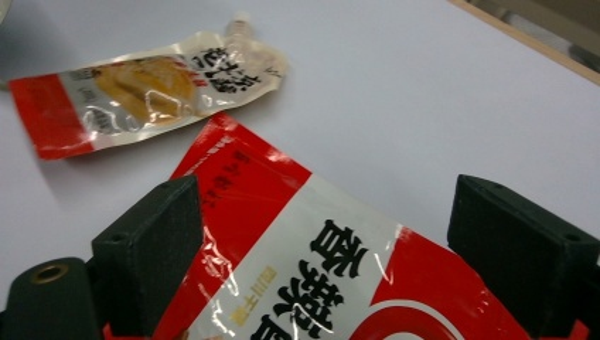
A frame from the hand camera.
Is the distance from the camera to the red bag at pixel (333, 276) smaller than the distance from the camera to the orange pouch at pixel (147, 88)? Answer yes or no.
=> yes
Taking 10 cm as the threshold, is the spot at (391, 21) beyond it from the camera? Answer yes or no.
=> yes
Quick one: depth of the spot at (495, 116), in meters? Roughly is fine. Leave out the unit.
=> 0.25
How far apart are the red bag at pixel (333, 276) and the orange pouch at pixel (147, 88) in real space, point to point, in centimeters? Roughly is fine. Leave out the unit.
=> 14
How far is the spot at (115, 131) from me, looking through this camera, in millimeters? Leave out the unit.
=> 155
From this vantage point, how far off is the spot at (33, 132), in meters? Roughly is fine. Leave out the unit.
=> 0.14
